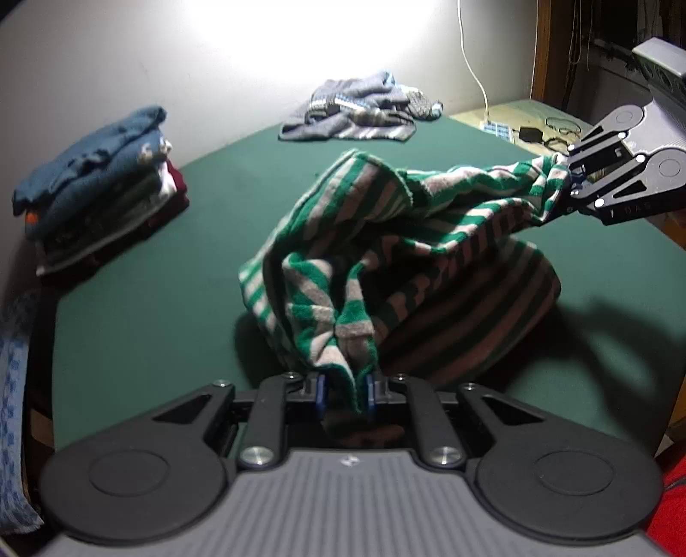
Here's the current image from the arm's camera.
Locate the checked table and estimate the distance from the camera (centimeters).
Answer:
I'd need a view that shows the checked table, and this one doesn't.
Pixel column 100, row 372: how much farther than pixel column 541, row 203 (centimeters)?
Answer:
By about 5.0 cm.
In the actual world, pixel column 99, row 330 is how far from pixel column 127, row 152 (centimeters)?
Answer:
The distance is about 23.0 cm.
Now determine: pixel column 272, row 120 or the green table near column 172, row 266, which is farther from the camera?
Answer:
Pixel column 272, row 120 lies farther out.
